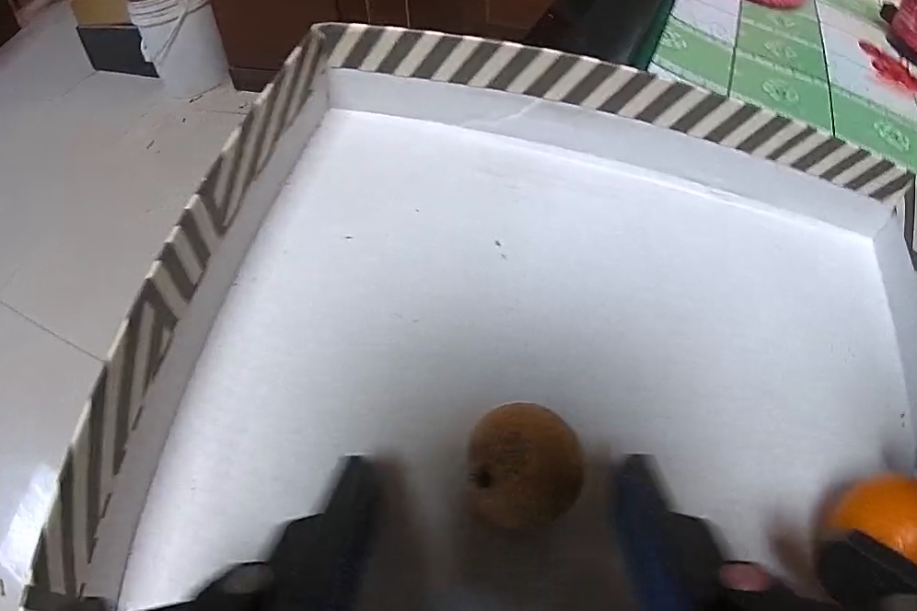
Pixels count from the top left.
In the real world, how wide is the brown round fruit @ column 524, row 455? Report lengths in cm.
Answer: About 2.5cm, judging by the image.
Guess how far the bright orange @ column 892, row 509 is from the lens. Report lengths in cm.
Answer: Estimated at 10.5cm.
